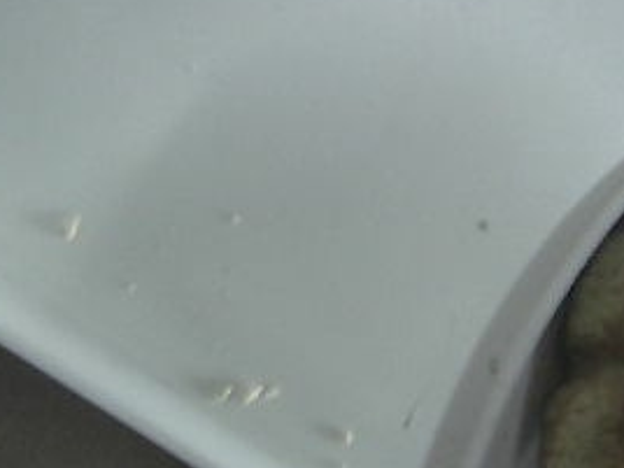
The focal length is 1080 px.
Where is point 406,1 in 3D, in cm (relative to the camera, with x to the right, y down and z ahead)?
(2.2, -5.4, 24.8)

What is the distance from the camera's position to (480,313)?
26.4cm

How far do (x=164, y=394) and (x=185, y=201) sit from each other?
0.133 ft

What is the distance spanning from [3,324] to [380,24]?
106mm

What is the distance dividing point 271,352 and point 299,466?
0.088 ft

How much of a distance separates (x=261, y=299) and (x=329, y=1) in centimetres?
6.8

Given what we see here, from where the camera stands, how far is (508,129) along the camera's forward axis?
26.4 cm

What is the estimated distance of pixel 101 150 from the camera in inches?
8.67

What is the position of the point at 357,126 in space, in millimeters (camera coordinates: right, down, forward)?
(10, -24, 246)

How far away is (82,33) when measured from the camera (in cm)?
21.6

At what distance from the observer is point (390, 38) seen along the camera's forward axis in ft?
0.811

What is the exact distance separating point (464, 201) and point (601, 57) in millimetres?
55

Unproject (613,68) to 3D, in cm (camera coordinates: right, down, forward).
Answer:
(7.7, -4.2, 27.6)

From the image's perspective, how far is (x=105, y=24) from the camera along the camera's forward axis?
0.716 feet

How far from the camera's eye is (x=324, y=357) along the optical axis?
247 mm

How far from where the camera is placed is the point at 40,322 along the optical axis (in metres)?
0.214

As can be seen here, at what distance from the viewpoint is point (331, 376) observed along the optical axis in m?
0.248

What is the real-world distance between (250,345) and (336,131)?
51 millimetres
